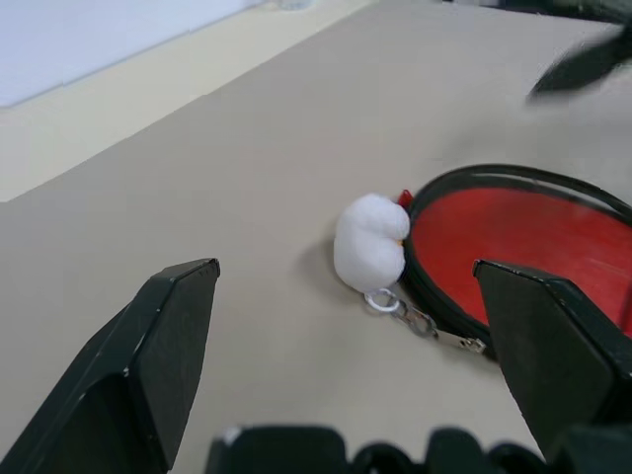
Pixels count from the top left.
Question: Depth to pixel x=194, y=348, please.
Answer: ~8.2 centimeters

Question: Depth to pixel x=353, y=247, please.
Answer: ~24.0 centimeters

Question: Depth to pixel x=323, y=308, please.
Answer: ~24.1 centimeters

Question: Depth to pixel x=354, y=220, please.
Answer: ~24.0 centimeters

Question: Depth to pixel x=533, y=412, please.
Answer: ~7.6 centimeters

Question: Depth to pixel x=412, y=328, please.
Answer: ~22.9 centimeters

